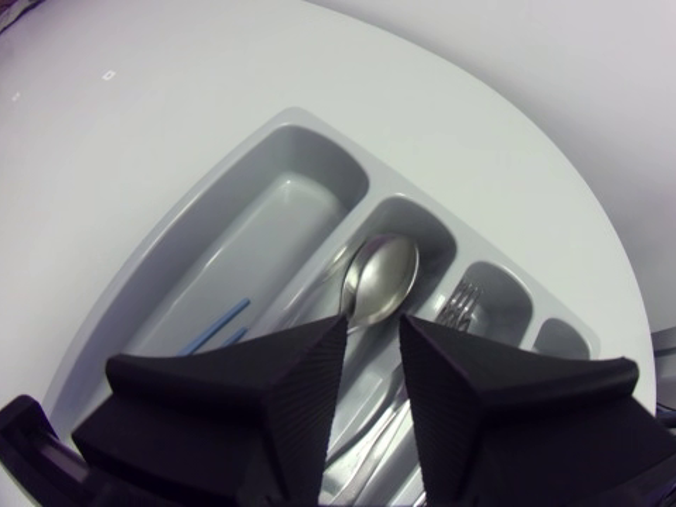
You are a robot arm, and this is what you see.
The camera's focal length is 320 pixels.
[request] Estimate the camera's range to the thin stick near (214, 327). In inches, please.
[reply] ~7.4 inches.
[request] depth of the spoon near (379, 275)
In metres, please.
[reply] ~0.200 metres.
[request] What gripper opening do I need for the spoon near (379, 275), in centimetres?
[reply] ~4.2 centimetres.
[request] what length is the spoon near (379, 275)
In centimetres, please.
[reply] ~6.9 centimetres.
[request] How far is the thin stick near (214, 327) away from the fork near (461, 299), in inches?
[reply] ~6.6 inches.
